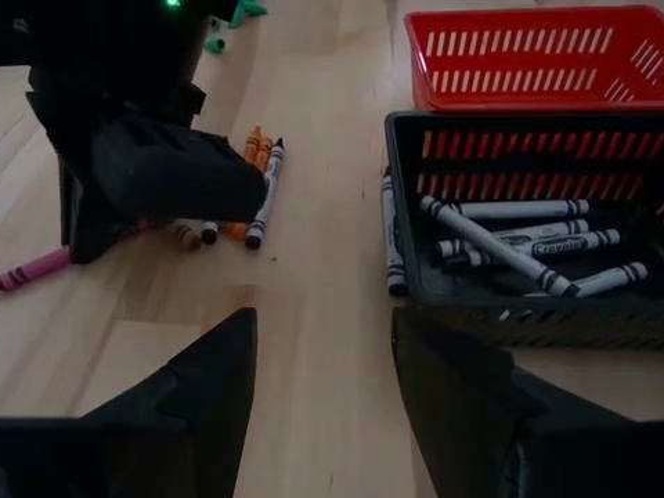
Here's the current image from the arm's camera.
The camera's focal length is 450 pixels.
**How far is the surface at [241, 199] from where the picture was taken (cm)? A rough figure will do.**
16 cm

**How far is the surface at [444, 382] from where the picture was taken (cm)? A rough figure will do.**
8 cm

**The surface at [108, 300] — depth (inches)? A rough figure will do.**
8 in

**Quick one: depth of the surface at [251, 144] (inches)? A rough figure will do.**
11 in

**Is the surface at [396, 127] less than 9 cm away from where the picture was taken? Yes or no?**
no

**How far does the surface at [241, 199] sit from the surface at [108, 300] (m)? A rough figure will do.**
0.10 m

